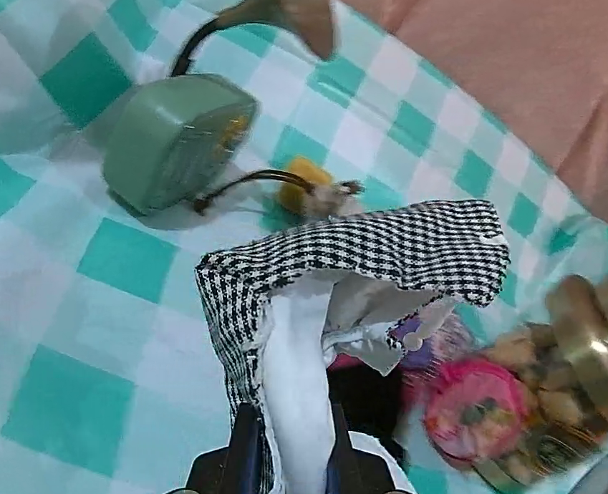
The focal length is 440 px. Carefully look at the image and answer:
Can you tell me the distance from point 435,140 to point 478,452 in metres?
0.393

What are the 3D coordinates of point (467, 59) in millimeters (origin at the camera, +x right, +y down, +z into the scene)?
(218, -254, 525)

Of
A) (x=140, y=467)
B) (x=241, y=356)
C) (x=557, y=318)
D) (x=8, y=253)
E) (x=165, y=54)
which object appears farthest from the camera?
(x=165, y=54)

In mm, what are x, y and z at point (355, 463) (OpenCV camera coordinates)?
(12, 46, 87)

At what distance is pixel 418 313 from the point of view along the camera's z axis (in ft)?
0.464

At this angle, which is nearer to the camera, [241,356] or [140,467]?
[241,356]

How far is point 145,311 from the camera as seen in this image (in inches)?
9.66

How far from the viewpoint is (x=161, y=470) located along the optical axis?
0.181 m

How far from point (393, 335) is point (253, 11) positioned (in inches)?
8.33

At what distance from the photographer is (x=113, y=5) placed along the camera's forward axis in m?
0.313

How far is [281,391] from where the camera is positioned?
10.5 centimetres

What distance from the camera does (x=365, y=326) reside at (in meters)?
0.135

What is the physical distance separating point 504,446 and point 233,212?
278mm

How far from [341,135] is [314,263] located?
0.397 metres

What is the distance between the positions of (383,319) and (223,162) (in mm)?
252

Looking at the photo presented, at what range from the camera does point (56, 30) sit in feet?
0.797

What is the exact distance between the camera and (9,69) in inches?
8.79

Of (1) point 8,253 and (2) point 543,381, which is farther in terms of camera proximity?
(2) point 543,381

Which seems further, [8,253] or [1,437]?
[8,253]

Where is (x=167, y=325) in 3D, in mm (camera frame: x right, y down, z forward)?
(-79, 45, 247)

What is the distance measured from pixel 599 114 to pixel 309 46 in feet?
1.786

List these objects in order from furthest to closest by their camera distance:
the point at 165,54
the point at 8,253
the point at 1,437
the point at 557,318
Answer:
the point at 165,54 > the point at 557,318 > the point at 8,253 > the point at 1,437

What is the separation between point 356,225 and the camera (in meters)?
0.138
